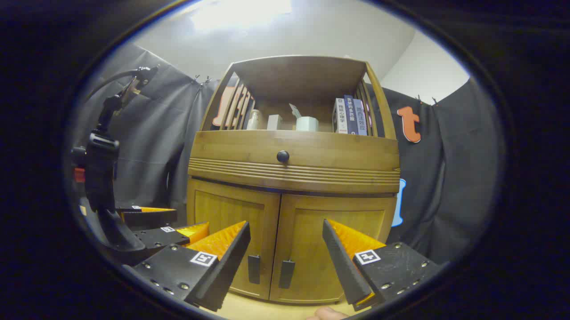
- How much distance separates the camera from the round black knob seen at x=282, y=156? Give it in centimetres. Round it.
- 30 centimetres.
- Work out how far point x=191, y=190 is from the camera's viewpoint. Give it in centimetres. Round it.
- 32 centimetres.
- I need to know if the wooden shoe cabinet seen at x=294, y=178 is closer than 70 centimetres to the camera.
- Yes.
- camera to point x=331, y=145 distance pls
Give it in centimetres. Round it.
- 31 centimetres.
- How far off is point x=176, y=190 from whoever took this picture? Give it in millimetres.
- 661 millimetres.
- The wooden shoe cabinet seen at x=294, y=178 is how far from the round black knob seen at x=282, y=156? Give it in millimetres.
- 56 millimetres.
